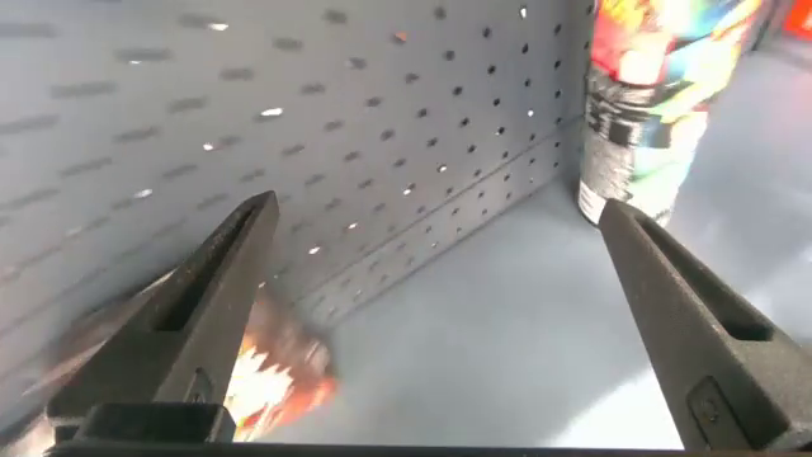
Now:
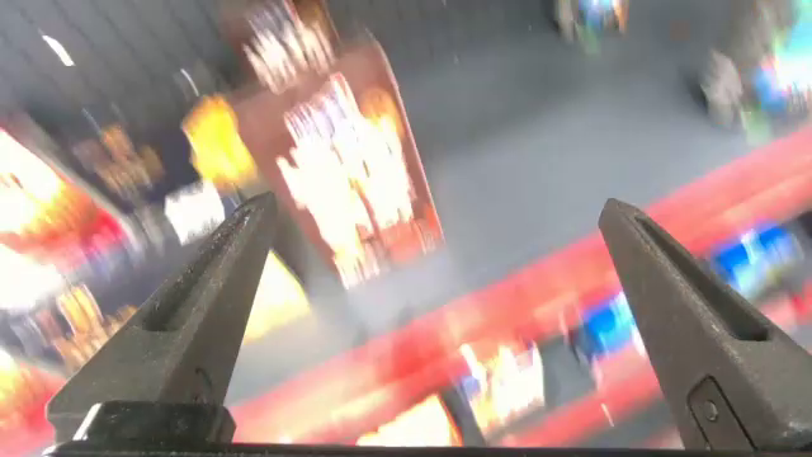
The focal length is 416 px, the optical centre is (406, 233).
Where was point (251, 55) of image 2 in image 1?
hidden
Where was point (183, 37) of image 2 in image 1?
[23, 384]
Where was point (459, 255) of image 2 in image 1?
out of view
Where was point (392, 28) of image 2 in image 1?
[354, 263]
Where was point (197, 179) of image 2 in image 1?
out of view
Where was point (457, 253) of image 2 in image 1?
out of view
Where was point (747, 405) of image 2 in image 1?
on the gripper
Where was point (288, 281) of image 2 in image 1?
out of view
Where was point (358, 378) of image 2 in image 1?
out of view
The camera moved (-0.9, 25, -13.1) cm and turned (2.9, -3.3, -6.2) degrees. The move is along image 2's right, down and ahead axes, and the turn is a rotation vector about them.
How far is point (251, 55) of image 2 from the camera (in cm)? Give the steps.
Match in image 1: hidden, so can't triangulate
Depth by eye ≈ 35.5 cm
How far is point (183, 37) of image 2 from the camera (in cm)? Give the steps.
Match in image 1: (23, 384)
Lens distortion: small
Corrected for the turn = (23, 384) rotated by (-2.9, 3.3, 6.2) degrees = (45, 360)
Parallax in y = 360 - 37 = 323 px
Pixels from centre = 360 - 233 = 127 px
Depth = (focal length * move down - pixels from centre * move ahead) / parallax = (416 * 25 - 127 * (-13.1)) / 323 = (10400 - (-1663.7)) / 323 = 12063.7 / 323 = 37.3 cm
